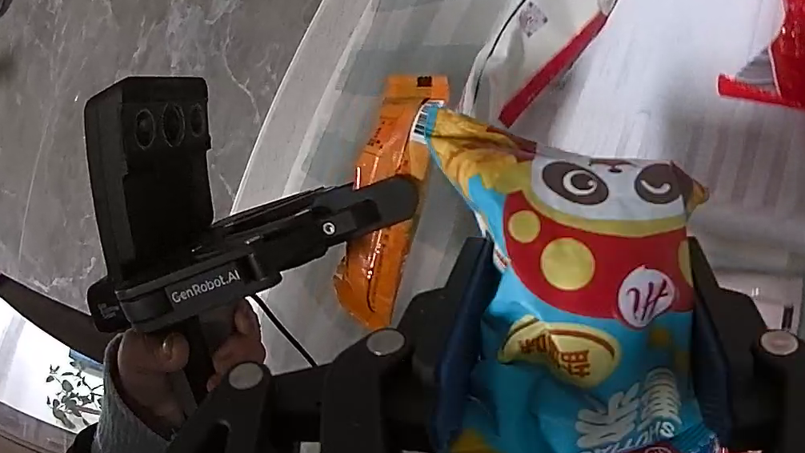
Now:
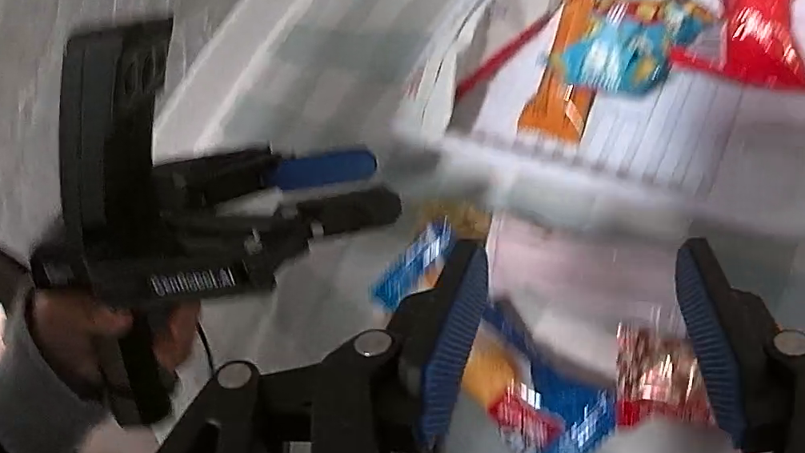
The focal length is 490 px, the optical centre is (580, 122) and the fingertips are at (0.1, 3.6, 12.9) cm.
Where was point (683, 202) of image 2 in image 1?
[779, 229]
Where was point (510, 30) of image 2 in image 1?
[557, 38]
